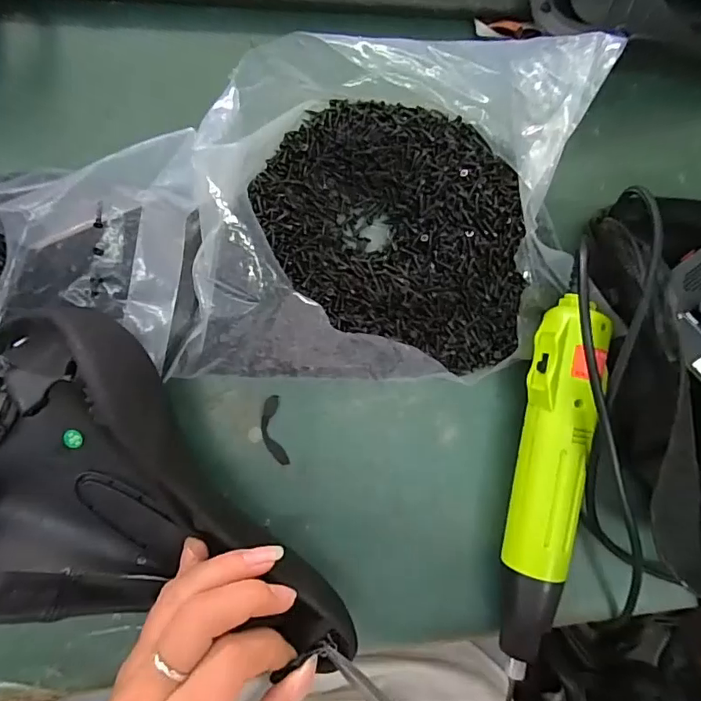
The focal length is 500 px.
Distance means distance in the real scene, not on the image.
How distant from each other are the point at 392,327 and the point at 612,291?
150mm

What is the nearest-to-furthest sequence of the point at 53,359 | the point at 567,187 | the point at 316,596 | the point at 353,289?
the point at 53,359 < the point at 316,596 < the point at 353,289 < the point at 567,187

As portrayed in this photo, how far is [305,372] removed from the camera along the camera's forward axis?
32.4cm

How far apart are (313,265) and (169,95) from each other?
15.9 cm

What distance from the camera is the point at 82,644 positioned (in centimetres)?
31.1

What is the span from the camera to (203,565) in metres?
0.264

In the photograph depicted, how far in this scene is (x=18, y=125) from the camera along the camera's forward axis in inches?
12.44

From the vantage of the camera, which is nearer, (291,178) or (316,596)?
(316,596)

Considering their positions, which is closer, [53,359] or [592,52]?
[53,359]

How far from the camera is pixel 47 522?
0.914 ft

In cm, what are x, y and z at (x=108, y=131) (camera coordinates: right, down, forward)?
(-16.1, -14.5, 32.4)

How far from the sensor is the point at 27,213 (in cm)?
25.6

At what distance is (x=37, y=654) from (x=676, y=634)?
2.731ft

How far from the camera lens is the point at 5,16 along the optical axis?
1.053 feet

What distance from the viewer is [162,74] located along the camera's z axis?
1.105 ft

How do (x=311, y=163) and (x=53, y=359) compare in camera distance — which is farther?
(x=311, y=163)

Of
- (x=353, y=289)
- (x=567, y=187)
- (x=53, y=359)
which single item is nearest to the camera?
(x=53, y=359)

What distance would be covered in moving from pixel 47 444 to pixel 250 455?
0.380 ft

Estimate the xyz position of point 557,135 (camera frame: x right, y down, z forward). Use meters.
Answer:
(0.129, -0.134, 0.311)

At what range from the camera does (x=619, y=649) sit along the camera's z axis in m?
0.689

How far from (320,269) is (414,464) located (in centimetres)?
14.7

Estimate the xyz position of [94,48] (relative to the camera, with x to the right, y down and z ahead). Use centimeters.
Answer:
(-17.5, -20.6, 33.0)

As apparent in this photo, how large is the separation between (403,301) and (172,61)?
232 millimetres
